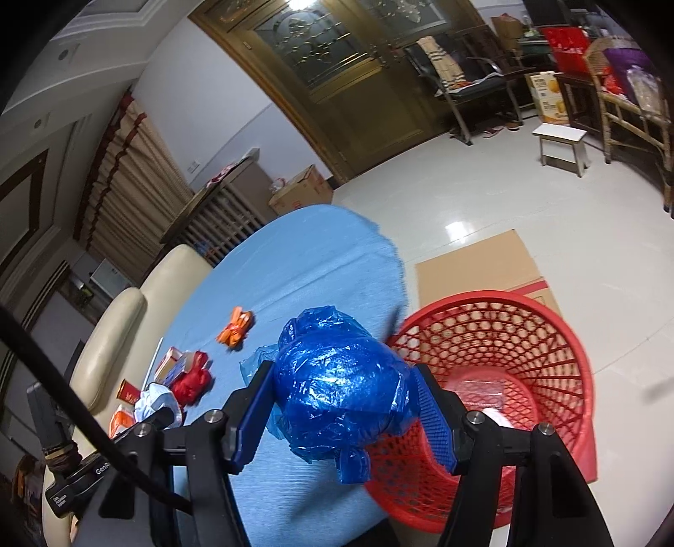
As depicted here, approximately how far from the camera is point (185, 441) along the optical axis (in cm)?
5.7

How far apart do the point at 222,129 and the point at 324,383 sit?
9.458ft

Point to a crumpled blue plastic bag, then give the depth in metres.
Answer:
[337,379], 0.094 metres

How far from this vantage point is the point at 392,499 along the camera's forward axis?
6.83 inches

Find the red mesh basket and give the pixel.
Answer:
(548, 362)

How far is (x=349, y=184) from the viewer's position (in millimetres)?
2467

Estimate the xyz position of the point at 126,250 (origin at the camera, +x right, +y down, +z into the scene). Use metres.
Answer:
(-3.405, -0.731, 3.010)

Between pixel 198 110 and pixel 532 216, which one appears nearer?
pixel 532 216

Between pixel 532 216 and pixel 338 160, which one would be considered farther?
pixel 338 160

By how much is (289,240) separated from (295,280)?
16.7cm

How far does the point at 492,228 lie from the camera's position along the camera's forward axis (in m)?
1.031

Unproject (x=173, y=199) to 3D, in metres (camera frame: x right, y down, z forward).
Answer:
(-2.079, -1.203, 2.558)

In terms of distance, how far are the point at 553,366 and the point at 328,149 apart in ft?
8.488

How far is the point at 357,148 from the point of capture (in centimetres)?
227.9

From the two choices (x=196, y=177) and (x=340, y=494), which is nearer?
(x=340, y=494)

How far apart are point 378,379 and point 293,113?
261.9 cm

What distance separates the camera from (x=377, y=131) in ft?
6.996

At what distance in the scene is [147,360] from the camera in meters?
0.720

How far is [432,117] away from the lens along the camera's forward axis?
1.954 meters
